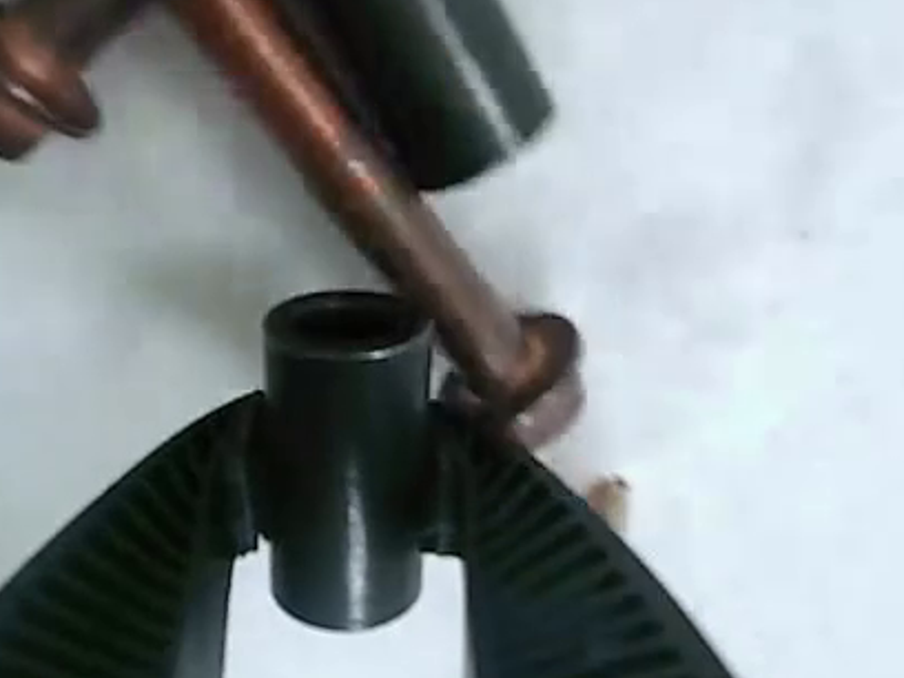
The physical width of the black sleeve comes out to 2 cm.
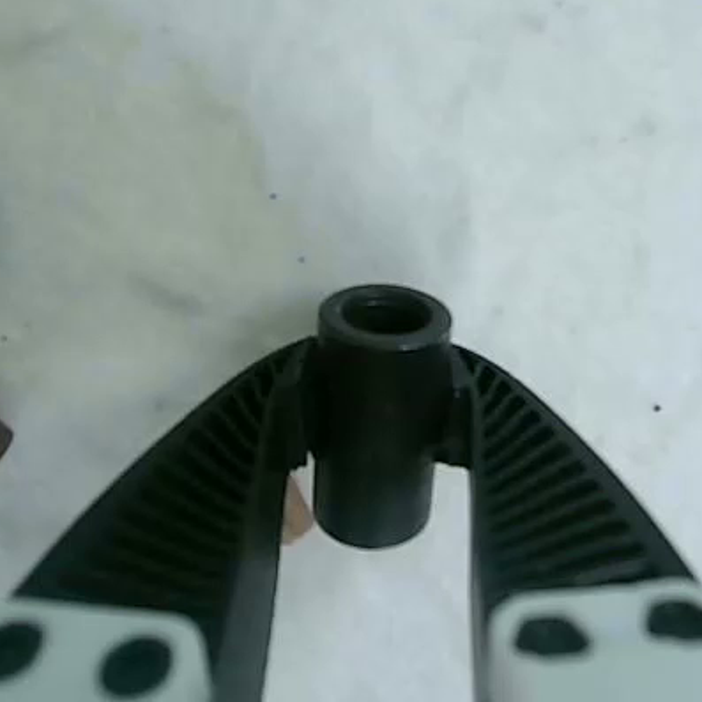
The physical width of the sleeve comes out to 2 cm.
